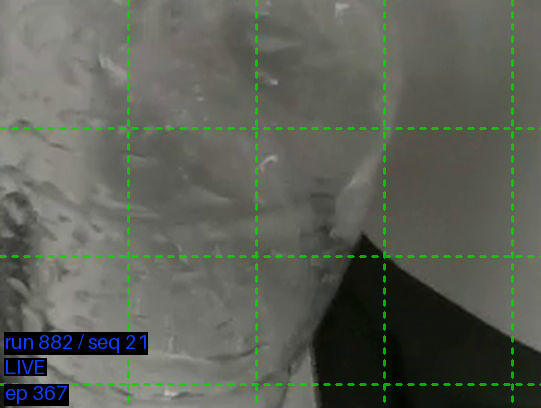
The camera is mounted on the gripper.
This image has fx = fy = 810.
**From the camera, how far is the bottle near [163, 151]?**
0.092 m

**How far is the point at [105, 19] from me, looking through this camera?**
0.088 m

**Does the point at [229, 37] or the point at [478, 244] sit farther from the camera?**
the point at [478, 244]

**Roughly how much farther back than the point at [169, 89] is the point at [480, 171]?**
0.044 m

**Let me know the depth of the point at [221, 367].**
0.110 m

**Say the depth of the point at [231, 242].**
0.100 m

